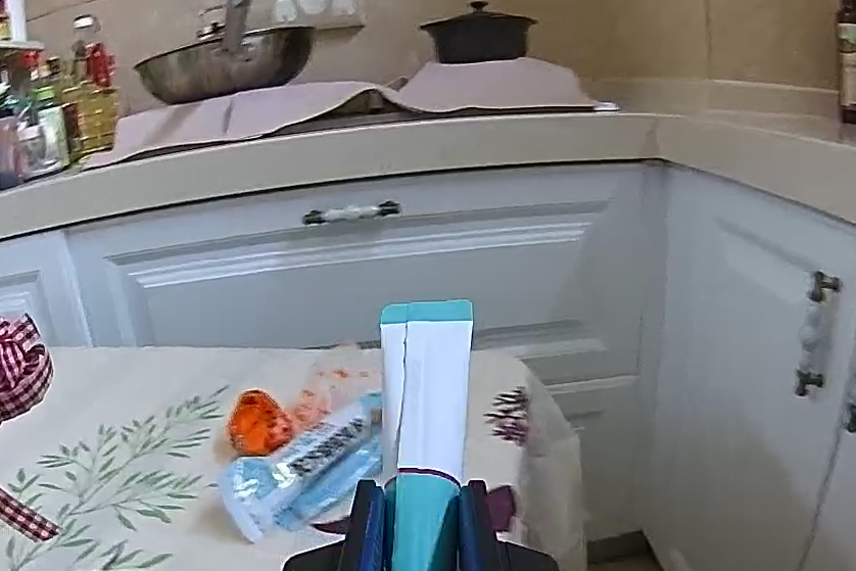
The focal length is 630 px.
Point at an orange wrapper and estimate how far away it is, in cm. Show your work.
Position in the image: (260, 421)
Endpoints: (234, 450), (278, 403)
Size in pixels = sqrt((278 - 234)**2 + (450 - 403)**2) = 64 px
Actual size ~ 4.2 cm
Distance = focal length * actual size / size in pixels = 630 * 4.2 / 64 = 41.3 cm
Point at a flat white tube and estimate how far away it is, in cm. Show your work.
Position in the image: (427, 390)
Endpoints: (385, 472), (462, 472)
Size in pixels = 462 - 385 = 77 px
Actual size ~ 1.6 cm
Distance = focal length * actual size / size in pixels = 630 * 1.6 / 77 = 13.1 cm
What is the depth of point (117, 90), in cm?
97.8
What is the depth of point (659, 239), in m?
0.813
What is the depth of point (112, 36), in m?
1.114
